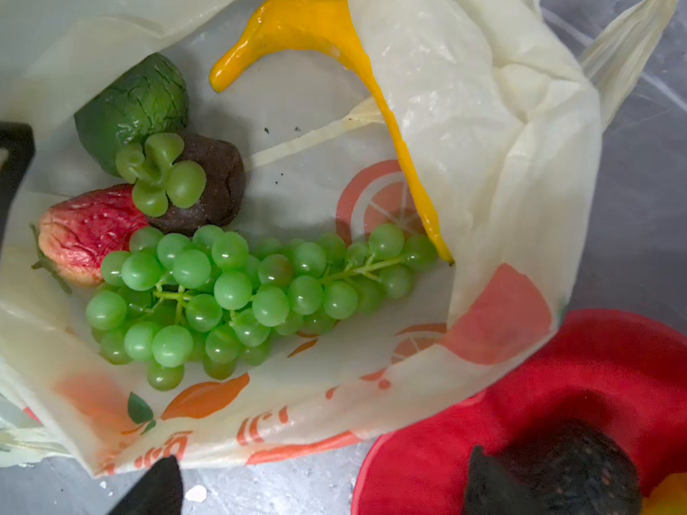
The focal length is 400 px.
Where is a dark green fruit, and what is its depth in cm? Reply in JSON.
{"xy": [135, 103], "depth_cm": 22.5}
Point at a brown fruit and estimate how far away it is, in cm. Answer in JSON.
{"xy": [219, 187], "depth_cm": 21.7}
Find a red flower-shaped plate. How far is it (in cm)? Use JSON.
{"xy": [652, 375], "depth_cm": 16.9}
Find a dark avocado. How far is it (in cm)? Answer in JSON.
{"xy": [583, 467], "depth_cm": 15.9}
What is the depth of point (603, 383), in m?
0.181
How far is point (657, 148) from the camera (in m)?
0.210
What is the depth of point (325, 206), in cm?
24.2
